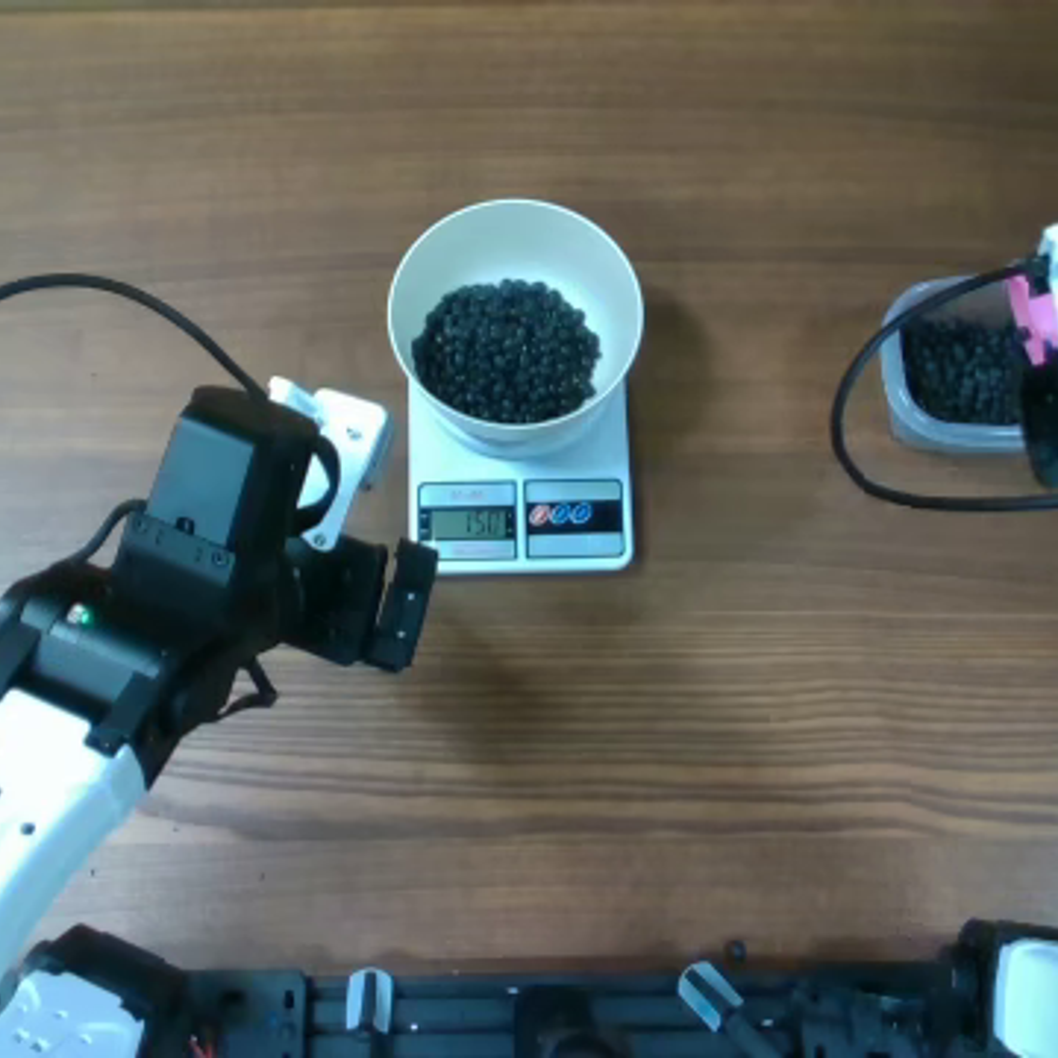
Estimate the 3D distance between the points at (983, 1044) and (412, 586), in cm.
37.4
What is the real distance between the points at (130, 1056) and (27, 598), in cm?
29.0
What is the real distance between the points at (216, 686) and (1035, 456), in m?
0.447
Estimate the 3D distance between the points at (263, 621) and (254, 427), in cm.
10.2
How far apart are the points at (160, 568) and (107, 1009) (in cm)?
25.0
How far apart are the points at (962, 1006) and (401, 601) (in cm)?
36.5
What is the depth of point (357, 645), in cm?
67.1
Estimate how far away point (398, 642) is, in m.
0.686
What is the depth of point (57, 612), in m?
0.509
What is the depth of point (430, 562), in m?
0.681
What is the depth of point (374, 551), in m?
0.660
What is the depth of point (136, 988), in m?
0.682
